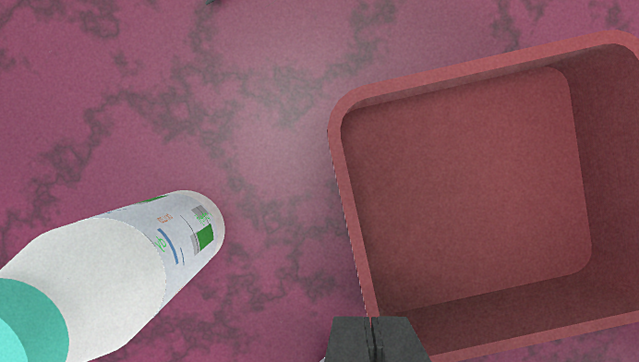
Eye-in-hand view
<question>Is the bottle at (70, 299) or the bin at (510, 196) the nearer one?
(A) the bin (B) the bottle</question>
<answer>(B)</answer>
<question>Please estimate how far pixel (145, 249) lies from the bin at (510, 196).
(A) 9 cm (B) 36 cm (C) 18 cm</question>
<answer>(C)</answer>
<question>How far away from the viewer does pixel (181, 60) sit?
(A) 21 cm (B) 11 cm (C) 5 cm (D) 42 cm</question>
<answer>(A)</answer>
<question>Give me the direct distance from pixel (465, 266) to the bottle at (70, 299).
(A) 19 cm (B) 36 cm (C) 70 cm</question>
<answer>(A)</answer>
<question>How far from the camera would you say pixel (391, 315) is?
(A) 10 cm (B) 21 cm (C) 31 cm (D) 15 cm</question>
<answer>(B)</answer>
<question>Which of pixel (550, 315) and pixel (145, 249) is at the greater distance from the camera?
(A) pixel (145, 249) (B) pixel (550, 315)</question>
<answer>(B)</answer>
